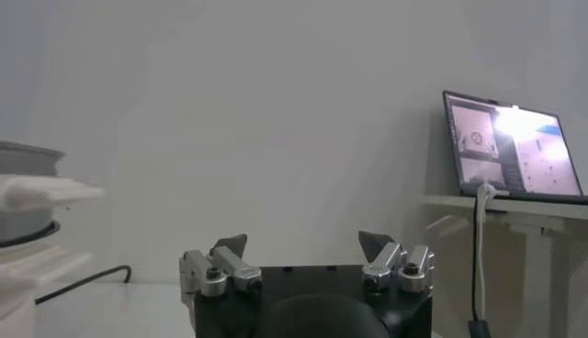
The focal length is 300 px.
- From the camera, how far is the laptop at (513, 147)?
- 75.4 cm
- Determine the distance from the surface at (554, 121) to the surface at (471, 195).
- 42.1 cm
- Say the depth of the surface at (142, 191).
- 58.7 cm
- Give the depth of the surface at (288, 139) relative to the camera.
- 66.9 cm
